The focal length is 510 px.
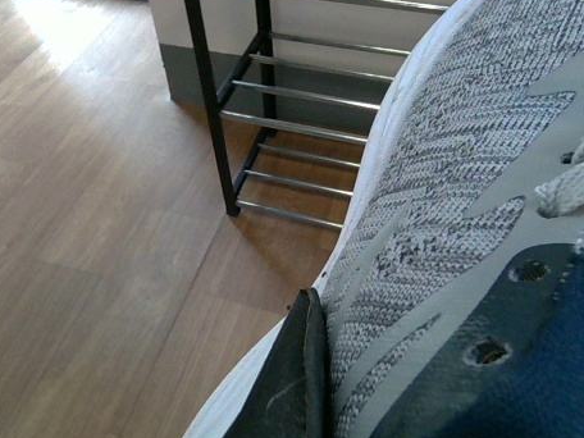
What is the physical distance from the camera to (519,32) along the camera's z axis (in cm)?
11.4

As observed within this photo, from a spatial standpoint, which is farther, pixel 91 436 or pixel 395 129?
pixel 91 436

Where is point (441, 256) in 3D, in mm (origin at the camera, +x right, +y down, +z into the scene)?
(23, 6, 80)

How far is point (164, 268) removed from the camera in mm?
781

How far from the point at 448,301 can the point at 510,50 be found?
6.7cm

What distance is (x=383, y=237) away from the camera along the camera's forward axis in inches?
3.66

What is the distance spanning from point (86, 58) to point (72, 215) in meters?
0.49

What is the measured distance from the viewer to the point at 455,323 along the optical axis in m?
0.07

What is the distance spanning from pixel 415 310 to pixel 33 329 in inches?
30.18

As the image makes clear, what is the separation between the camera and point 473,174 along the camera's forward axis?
3.52 inches

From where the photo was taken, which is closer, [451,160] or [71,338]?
[451,160]

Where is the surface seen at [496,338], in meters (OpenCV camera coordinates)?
(0.024, 0.014, 0.061)

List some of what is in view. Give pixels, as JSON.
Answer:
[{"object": "rack", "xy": [254, 33]}]

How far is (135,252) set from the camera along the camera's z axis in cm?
80.0

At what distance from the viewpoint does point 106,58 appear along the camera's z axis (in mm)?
1158

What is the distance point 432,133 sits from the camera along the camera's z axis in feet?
0.35

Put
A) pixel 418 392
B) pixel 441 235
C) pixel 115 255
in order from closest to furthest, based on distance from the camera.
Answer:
pixel 418 392, pixel 441 235, pixel 115 255

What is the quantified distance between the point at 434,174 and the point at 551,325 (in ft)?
0.14
